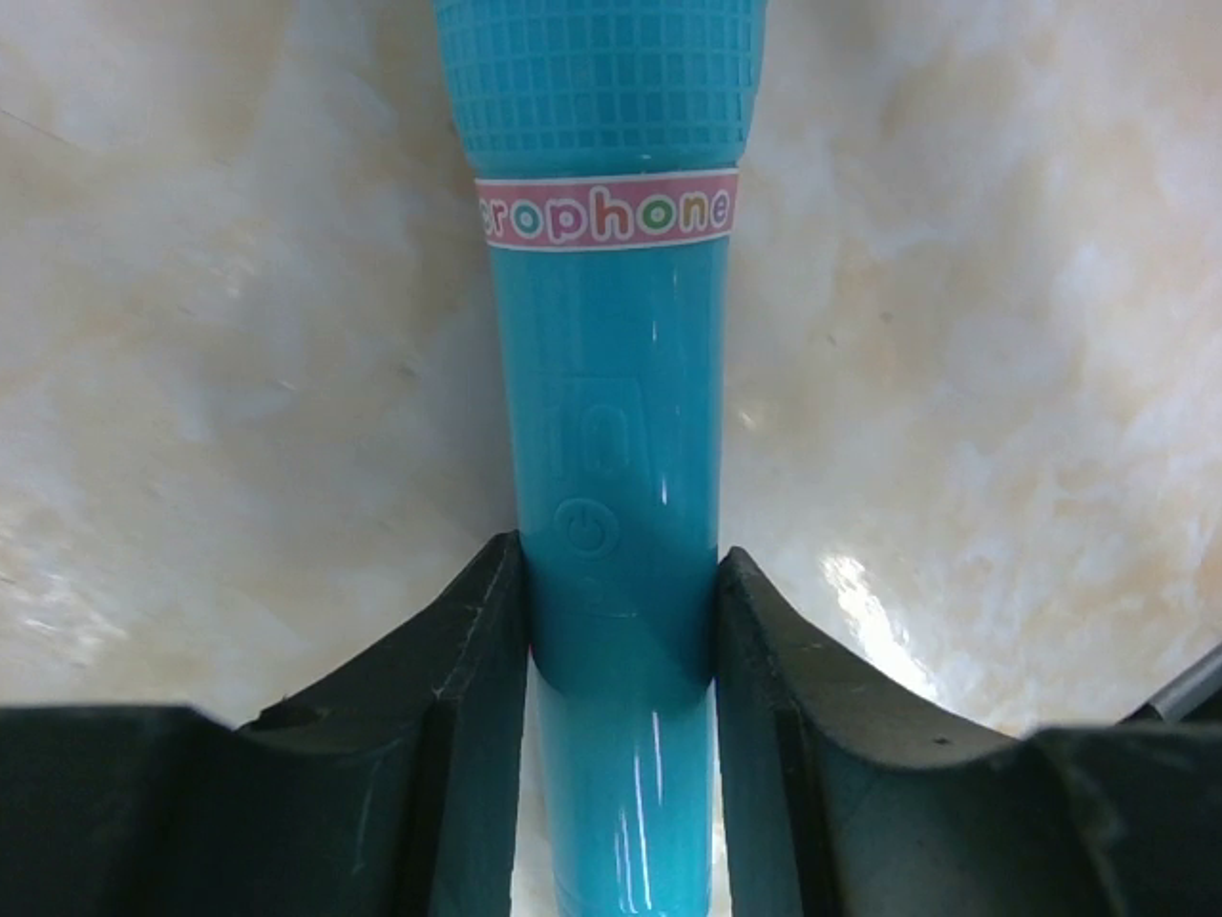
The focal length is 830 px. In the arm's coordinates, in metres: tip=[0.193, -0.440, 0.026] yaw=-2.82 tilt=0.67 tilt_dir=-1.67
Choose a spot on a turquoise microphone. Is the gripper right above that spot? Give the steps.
Turquoise microphone: at (602, 86)
Spot straight below the gripper: (618, 565)
Error right in the image ≈ -0.013 m
Error up in the image ≈ 0.074 m
Image right, in the arm's axes = (cos(yaw), sin(yaw)) = (cos(-2.82), sin(-2.82)) = (-0.949, -0.316)
Image up, in the arm's axes = (-sin(yaw), cos(yaw)) = (0.316, -0.949)
Move = error right * image right + error up * image up = -0.013 * (-0.949, -0.316) + 0.074 * (0.316, -0.949) = (0.036, -0.066) m
Goal = tip + move = (0.193, -0.440) + (0.036, -0.066) = (0.229, -0.506) m
Length of the move = sqrt(0.036^2 + (-0.066)^2) = 0.075 m
Lined up (within 0.02 m)? 0.075 >= 0.02, so no
